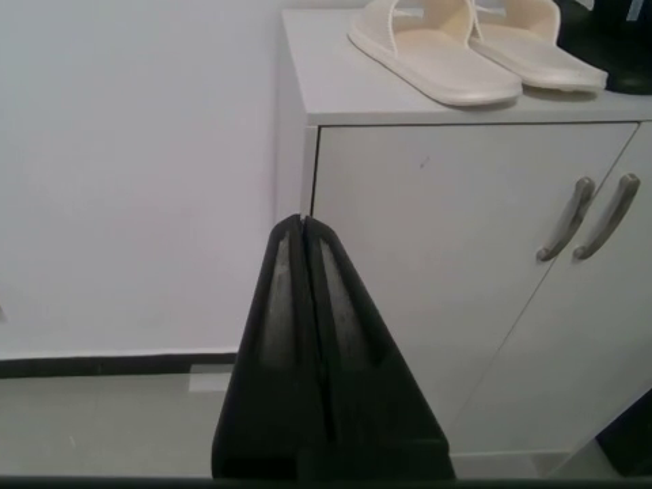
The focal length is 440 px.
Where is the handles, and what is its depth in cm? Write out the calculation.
Pixel: (567, 216)
Edge pixels: (545, 261), (591, 179)
Span in the image = sqrt((591 - 545)^2 + (261 - 179)^2) = 94 px
True span: about 9.5 cm
Distance = focal length * true span / span in the image = 440 * 9.5 / 94 = 44.5 cm
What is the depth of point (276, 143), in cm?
65.3
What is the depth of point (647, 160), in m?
0.399
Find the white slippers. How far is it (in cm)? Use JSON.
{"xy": [472, 48], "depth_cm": 41.8}
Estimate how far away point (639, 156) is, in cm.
39.6
